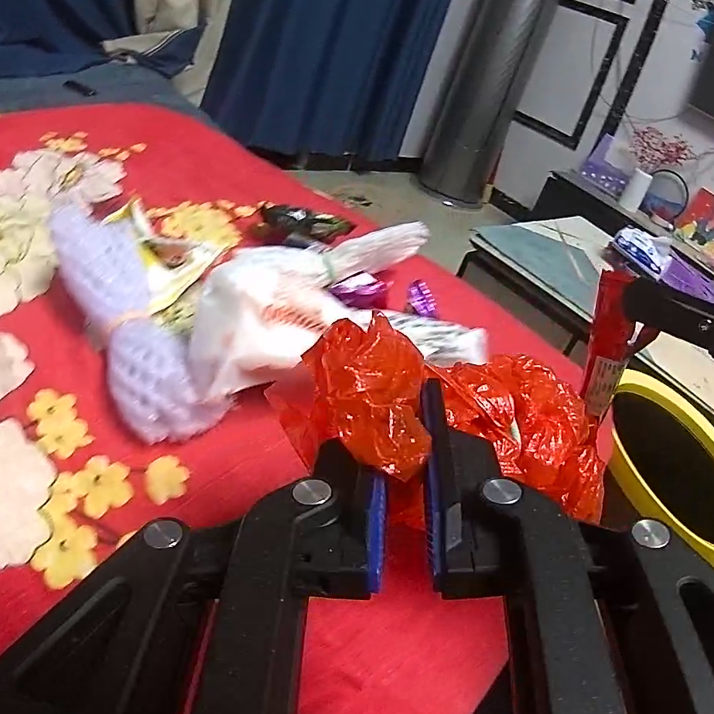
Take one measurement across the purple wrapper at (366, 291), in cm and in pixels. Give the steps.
Physical size ~ 3.6 cm
Endpoints: (332, 286), (387, 294)
Apparent size = sqrt((387 - 332)**2 + (294 - 286)**2) = 56 px
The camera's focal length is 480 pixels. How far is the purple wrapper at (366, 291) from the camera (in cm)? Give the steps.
Distance = focal length * physical size / apparent size = 480 * 3.6 / 56 = 30.9 cm
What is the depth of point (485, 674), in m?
0.151
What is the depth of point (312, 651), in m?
0.140
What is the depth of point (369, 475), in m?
0.085
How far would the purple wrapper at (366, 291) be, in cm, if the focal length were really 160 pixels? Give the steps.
Distance = focal length * physical size / apparent size = 160 * 3.6 / 56 = 10.3 cm
